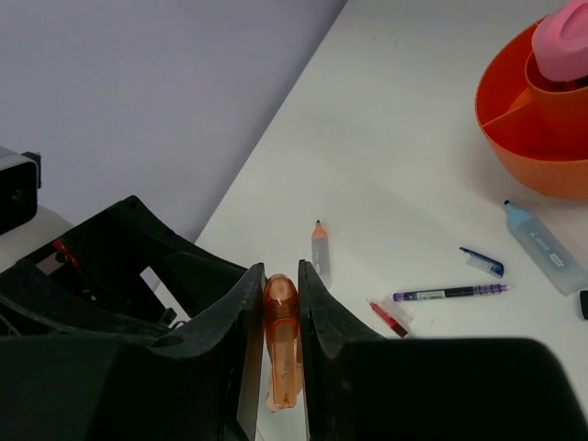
Tell which is farther away: the spot at pixel 39,274 or the spot at pixel 372,109. Reply in plain English.
=> The spot at pixel 372,109, I'd say.
What's the distance to the spot at pixel 322,118 from the camera position? Reply in plain English.
=> Depth: 0.603 m.
How far does the spot at pixel 132,21 lie from the point of view of this shot? Reply in plain English.
=> Approximately 0.536 m.
For this image, is the camera closer to the spot at pixel 557,224 or not, when compared with the spot at pixel 550,19? Write 1 for yes and 0 for no.
=> 0
Looking at this photo, what's the depth of the spot at pixel 55,301? Reply in plain English.
=> Depth: 0.177 m.
What's the length of the vector from the spot at pixel 39,274 to the spot at pixel 557,224? Reply in plain English.
=> It's about 0.400 m.
